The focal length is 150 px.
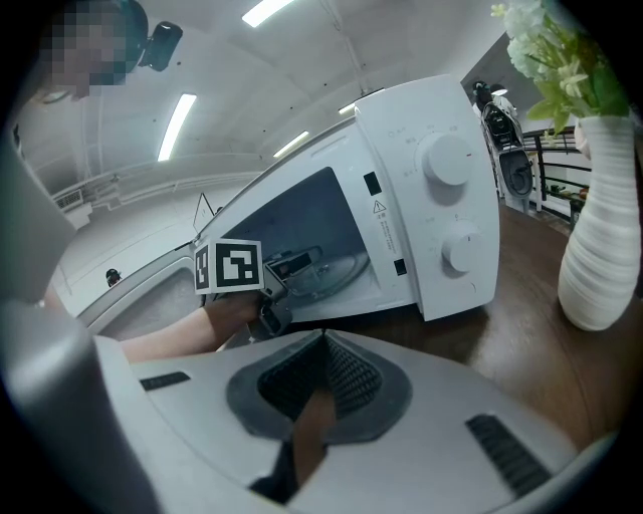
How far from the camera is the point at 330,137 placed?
0.13 m

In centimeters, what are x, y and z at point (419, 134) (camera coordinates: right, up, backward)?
(7.3, 9.5, -8.7)

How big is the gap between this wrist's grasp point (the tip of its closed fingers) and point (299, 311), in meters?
0.17

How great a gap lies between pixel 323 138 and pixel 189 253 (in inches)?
11.66

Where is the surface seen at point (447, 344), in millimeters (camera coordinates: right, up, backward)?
(143, -104, -133)

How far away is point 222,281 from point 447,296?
0.837 feet

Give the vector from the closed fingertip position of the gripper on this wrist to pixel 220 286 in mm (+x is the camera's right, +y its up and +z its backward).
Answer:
(-110, 19, -43)

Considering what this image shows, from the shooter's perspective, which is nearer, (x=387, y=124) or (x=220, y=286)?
(x=387, y=124)

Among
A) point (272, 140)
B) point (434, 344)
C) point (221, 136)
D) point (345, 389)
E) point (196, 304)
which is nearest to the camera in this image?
point (345, 389)

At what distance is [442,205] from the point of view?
10.6cm

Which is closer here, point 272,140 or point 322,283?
point 322,283

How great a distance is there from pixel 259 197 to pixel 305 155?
3.13 inches

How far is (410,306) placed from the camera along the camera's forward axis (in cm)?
21.0

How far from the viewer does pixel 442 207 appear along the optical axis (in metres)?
0.11

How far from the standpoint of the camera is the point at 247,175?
4.00 metres

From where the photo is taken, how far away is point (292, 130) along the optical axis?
4.07 meters

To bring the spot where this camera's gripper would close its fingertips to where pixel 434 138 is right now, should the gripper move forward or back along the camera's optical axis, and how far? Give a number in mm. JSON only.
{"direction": "back", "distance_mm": 22}

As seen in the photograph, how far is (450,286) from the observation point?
0.14 meters

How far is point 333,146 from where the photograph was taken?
13.4cm

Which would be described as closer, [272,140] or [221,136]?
[221,136]

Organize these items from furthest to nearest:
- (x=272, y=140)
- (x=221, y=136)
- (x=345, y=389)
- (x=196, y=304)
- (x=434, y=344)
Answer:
(x=272, y=140) > (x=221, y=136) > (x=196, y=304) > (x=434, y=344) > (x=345, y=389)

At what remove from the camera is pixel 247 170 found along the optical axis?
3.94 metres

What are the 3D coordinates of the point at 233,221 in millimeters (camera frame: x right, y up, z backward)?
(-138, 53, -207)

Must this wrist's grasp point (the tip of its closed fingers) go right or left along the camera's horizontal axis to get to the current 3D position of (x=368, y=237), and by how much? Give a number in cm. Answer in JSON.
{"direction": "right", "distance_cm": 5.7}

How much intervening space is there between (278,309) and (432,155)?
10.28 inches

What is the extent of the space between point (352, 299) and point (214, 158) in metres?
4.69
